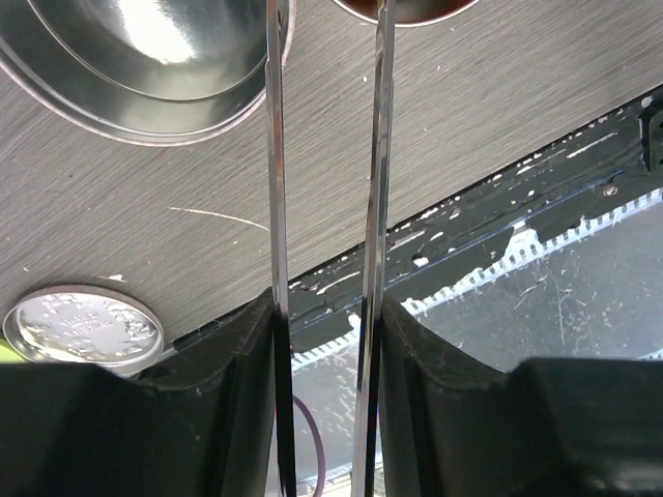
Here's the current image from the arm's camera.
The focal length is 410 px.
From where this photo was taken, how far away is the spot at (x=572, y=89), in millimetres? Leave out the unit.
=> 292
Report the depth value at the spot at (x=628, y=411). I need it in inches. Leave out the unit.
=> 1.3
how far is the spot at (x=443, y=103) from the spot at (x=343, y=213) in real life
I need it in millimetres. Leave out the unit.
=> 116
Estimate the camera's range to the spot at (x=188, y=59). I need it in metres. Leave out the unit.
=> 0.242
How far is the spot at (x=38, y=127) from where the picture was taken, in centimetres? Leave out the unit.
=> 26.0
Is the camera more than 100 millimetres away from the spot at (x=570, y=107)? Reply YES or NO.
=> YES
